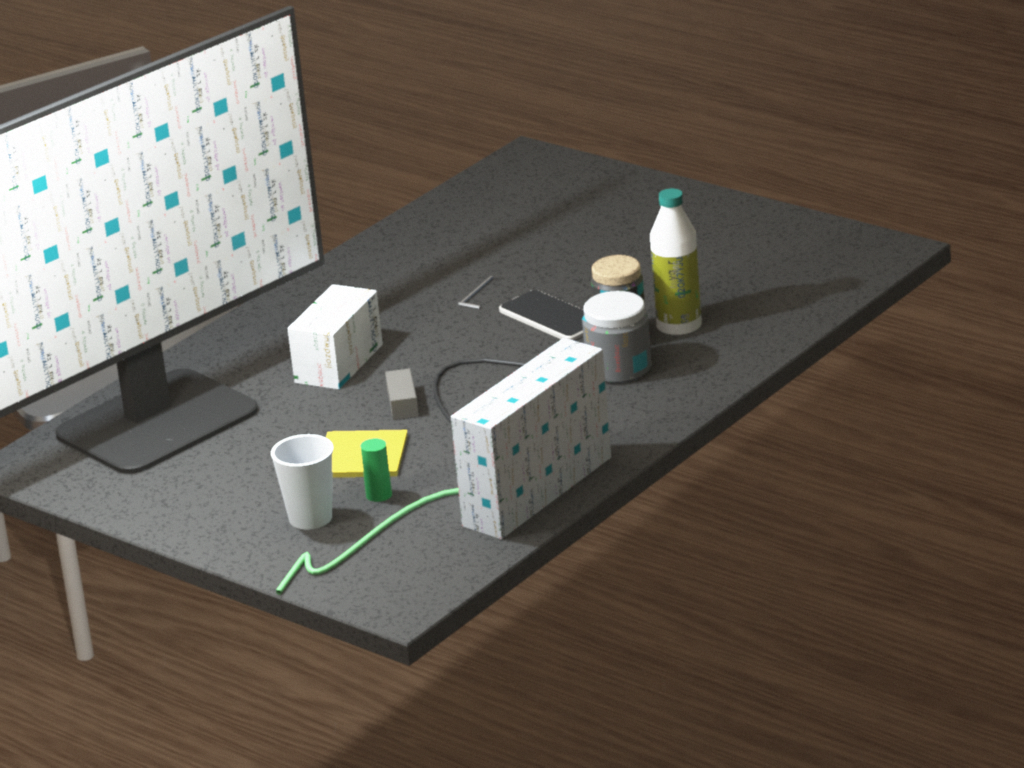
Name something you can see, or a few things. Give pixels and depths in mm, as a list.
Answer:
- cup (305, 479): 3986 mm
- bottle (675, 267): 4340 mm

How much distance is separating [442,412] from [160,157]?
1.561ft

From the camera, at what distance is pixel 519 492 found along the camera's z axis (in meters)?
3.978

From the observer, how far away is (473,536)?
3.983 m

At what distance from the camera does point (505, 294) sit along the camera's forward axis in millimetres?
4527

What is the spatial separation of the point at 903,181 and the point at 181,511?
3109 mm

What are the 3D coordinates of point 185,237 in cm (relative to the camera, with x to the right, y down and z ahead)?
(-40.8, -18.3, 422.2)

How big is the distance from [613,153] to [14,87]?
1904 millimetres

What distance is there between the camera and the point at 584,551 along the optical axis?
5737 millimetres

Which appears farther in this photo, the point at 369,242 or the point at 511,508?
the point at 369,242

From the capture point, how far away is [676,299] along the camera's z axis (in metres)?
4.362

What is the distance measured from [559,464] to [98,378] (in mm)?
1590

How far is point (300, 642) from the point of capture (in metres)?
5.559

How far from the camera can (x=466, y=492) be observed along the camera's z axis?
397.4 centimetres

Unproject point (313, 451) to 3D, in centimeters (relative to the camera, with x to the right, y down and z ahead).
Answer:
(-23.7, 8.1, 404.1)

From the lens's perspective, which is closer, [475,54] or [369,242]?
[369,242]

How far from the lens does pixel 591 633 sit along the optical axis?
5511mm

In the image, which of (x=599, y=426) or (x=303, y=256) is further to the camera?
(x=303, y=256)
